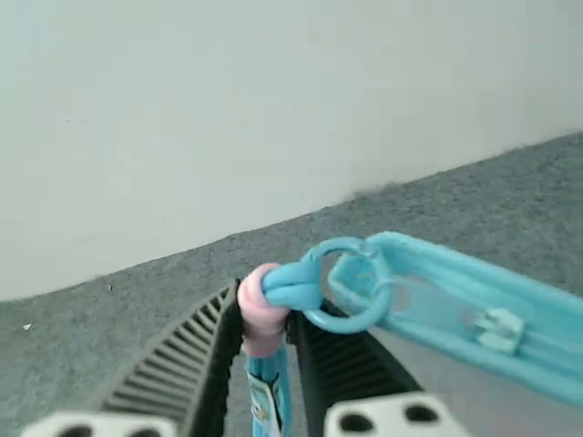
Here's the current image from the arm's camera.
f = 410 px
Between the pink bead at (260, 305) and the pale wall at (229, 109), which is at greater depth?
the pale wall
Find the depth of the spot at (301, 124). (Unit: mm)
398 millimetres
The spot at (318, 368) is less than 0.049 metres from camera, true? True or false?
false
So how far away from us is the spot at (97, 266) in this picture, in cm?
47.7 centimetres
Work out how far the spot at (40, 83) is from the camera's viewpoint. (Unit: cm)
34.8 centimetres
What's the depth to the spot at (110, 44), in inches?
13.1 inches
